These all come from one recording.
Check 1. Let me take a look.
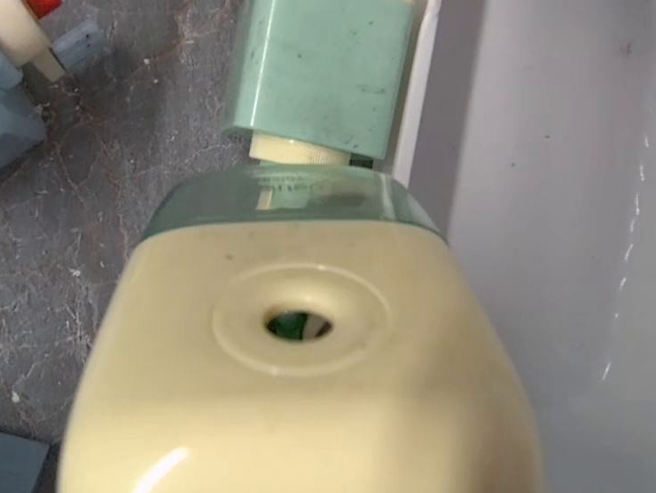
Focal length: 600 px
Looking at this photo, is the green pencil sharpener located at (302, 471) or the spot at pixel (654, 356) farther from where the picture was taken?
spot at pixel (654, 356)
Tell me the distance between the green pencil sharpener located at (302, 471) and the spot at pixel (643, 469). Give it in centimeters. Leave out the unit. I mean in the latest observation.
24.7
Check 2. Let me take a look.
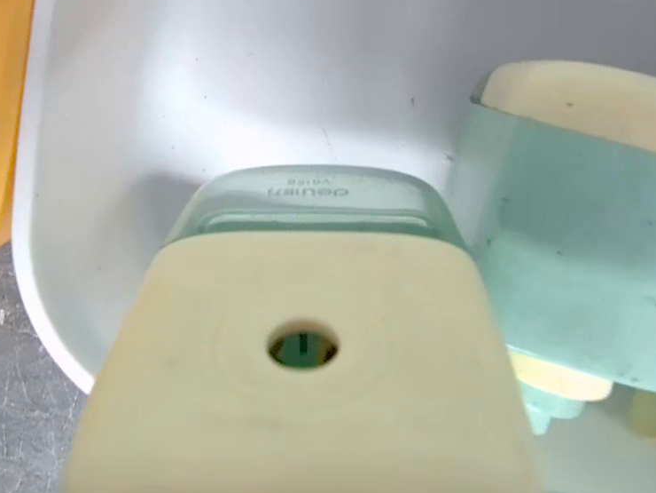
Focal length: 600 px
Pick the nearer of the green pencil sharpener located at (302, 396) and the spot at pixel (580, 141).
green pencil sharpener located at (302, 396)
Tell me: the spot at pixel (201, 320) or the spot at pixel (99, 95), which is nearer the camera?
spot at pixel (201, 320)
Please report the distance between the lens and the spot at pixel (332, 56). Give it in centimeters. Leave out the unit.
20.8
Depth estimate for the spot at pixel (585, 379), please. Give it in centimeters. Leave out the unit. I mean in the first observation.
31.4
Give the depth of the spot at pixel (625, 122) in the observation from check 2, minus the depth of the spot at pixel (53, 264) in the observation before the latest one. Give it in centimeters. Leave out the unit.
-11.4
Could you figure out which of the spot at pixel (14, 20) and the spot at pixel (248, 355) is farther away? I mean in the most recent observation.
spot at pixel (14, 20)
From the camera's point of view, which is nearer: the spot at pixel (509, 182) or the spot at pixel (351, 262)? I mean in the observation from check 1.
spot at pixel (351, 262)
